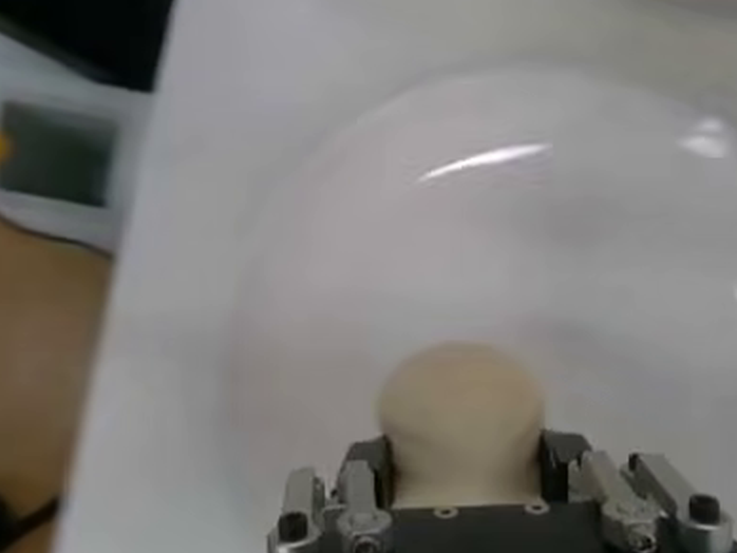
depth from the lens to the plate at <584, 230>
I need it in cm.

31.7 centimetres

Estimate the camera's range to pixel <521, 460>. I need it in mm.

208 millimetres

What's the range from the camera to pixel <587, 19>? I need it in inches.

13.3 inches

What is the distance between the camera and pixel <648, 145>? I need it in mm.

313 millimetres

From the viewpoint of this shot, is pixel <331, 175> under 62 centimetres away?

yes

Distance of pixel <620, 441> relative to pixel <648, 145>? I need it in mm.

154 millimetres

